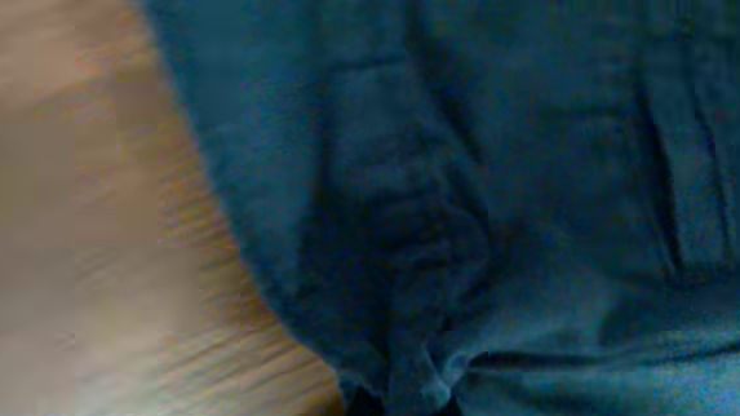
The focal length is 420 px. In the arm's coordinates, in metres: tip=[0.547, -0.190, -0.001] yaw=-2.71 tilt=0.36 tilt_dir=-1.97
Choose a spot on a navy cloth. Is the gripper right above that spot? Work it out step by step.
Navy cloth: at (417, 296)
Spot straight below the gripper: (390, 355)
Error right in the image ≈ 0.009 m
Error up in the image ≈ 0.014 m
Image right, in the arm's axes = (cos(yaw), sin(yaw)) = (cos(-2.71), sin(-2.71)) = (-0.908, -0.418)
Image up, in the arm's axes = (-sin(yaw), cos(yaw)) = (0.418, -0.908)
Move = error right × image right + error up × image up = 0.009 × (-0.908, -0.418) + 0.014 × (0.418, -0.908) = (-0.002, -0.016) m
Target = tip + move = (0.547, -0.190) + (-0.002, -0.016) = (0.545, -0.206) m
Distance to move = √((-0.002)² + (-0.016)²) = 0.016 m
Lined up (within 0.02 m)? 0.016 < 0.02, so yes
